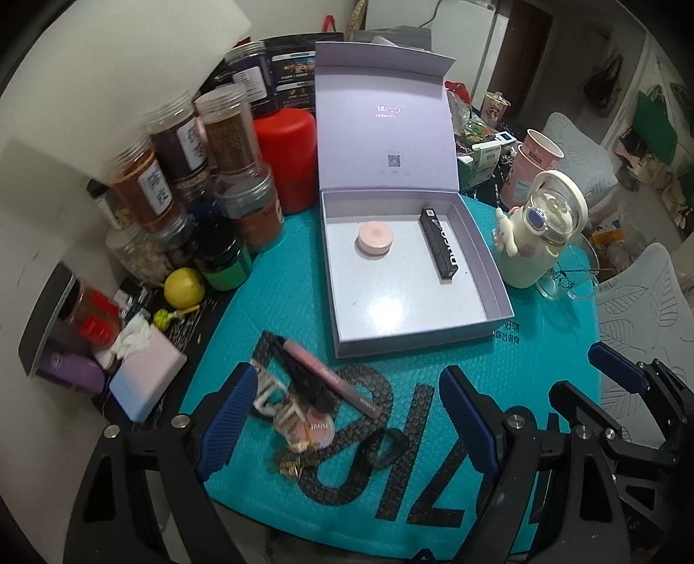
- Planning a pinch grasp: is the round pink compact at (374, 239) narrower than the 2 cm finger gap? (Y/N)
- N
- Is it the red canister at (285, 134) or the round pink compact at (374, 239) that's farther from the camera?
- The round pink compact
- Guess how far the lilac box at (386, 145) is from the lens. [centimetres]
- 35.2 cm
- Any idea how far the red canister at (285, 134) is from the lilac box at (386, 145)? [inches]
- 5.9 in
